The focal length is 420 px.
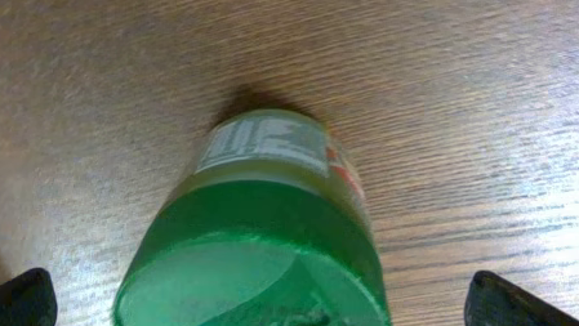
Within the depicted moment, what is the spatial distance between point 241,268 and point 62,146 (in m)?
0.123

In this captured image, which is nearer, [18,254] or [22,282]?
[22,282]

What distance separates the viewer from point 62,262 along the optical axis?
0.195 m

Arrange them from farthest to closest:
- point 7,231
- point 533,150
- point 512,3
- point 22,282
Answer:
1. point 7,231
2. point 533,150
3. point 512,3
4. point 22,282

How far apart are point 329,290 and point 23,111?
0.485ft

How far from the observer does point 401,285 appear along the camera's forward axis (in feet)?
0.630

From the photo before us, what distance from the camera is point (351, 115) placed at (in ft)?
0.525

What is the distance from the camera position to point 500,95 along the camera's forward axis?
0.155 meters

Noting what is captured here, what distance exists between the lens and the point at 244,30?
0.148 m

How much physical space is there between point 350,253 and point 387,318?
0.016 m

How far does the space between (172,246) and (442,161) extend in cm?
11.7

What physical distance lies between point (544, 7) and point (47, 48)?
17.9cm

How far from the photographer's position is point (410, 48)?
0.489ft

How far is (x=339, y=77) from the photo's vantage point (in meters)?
0.154

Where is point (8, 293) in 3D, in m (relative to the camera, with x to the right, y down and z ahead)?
(-0.055, 0.025, 0.078)

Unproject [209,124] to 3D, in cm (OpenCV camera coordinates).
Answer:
(-3.2, -1.5, 16.4)

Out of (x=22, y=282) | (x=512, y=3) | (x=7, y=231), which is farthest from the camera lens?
(x=7, y=231)

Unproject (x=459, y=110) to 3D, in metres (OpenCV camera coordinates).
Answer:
(0.062, -0.020, 0.158)

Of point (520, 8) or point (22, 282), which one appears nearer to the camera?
point (22, 282)

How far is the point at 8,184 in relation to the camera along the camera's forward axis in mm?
178

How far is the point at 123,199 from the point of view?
179 millimetres

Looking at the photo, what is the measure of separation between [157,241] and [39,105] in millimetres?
110

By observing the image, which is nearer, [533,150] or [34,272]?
[34,272]
